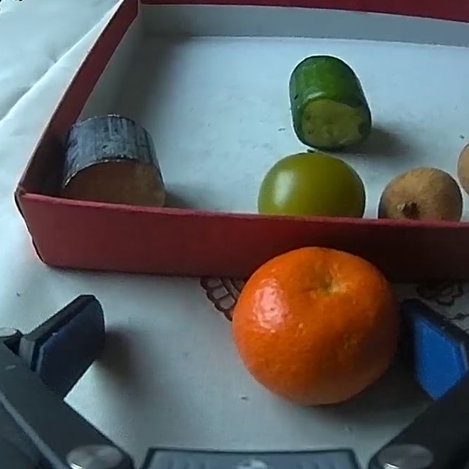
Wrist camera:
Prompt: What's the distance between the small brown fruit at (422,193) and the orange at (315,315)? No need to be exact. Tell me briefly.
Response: Around 7 centimeters, point to point.

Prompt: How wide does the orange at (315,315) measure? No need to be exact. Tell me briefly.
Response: About 4 centimeters.

